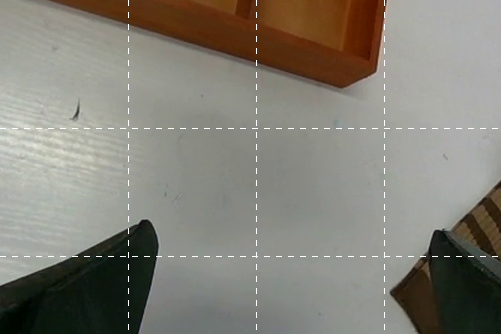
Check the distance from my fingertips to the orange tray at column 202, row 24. 192 mm
